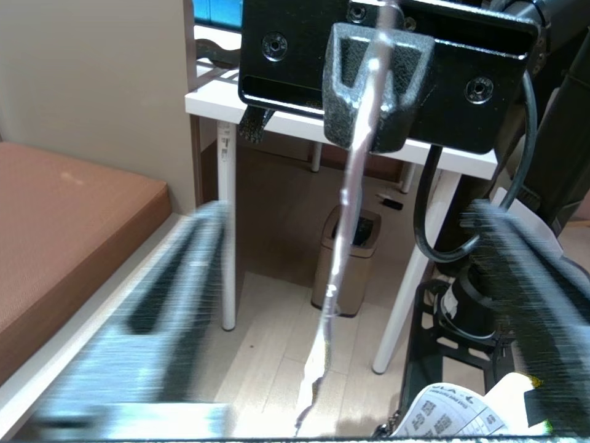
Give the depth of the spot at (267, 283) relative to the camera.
About 137 cm from the camera.
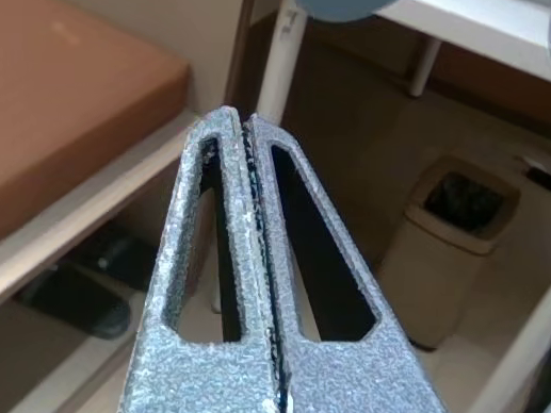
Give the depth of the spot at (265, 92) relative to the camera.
About 100 cm from the camera.
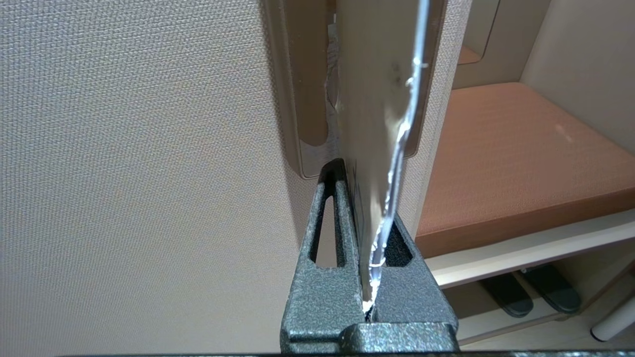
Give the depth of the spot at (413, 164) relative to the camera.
About 23 cm from the camera.
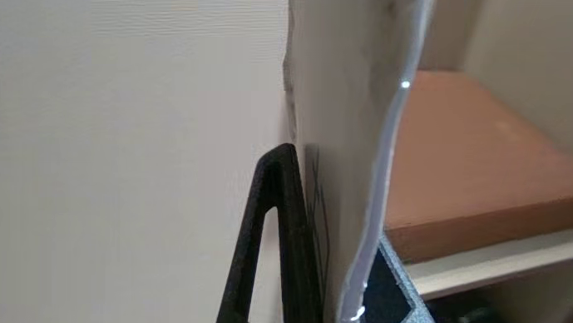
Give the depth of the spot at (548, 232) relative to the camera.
About 94 cm from the camera.
